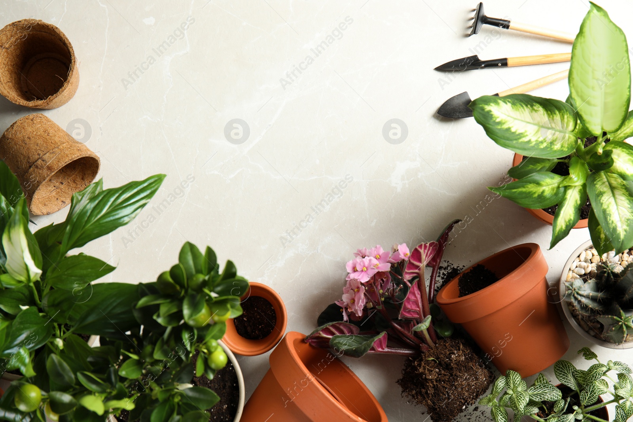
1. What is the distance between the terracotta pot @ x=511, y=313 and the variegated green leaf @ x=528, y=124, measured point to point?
Close to 24.2 centimetres.
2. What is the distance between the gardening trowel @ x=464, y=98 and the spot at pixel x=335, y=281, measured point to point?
Close to 31.4 centimetres.
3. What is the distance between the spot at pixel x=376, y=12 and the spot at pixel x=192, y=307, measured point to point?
Close to 55.8 centimetres.
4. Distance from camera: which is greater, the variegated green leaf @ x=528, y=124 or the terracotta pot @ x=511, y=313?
I'd go with the terracotta pot.
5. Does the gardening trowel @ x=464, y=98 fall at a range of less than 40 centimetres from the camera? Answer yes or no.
no
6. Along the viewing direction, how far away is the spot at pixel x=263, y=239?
That's 80.6 centimetres.
